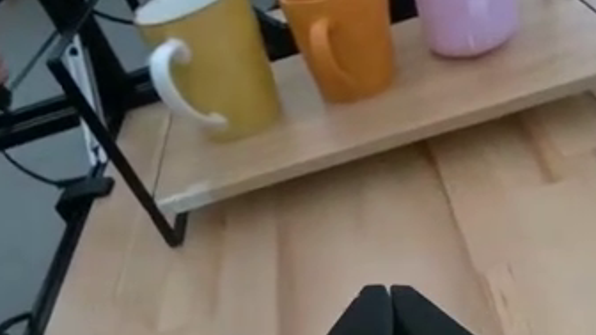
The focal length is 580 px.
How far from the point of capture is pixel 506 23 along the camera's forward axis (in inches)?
18.72

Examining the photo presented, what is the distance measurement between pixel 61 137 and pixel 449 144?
0.51 metres

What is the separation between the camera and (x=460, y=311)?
35.1cm

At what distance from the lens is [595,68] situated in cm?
43.0

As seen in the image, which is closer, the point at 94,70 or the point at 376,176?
the point at 376,176

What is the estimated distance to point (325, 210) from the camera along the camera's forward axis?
47.1 centimetres

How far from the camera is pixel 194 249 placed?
0.48 m

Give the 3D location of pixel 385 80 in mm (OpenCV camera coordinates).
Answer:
(76, -74, 497)

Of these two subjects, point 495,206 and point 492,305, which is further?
point 495,206

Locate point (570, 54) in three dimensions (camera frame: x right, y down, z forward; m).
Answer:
(0.219, -0.091, 0.456)

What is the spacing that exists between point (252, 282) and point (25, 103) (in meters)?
0.52

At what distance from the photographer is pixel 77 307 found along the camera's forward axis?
0.47 meters

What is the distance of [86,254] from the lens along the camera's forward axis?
528mm

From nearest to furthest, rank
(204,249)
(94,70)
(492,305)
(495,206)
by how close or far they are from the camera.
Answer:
(492,305), (495,206), (204,249), (94,70)

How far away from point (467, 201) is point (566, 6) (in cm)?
23.0

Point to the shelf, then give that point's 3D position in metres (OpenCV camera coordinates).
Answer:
(424, 103), at (0.103, -0.051, 0.465)

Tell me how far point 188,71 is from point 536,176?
279 mm

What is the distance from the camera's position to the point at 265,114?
1.666 ft
